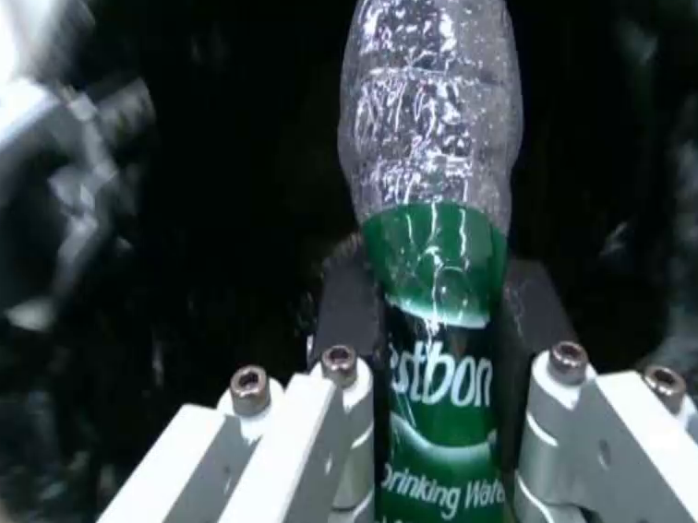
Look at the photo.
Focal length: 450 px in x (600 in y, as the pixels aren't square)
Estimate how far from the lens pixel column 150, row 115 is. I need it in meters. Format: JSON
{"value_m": 0.194}
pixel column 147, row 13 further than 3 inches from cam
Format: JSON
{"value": true}
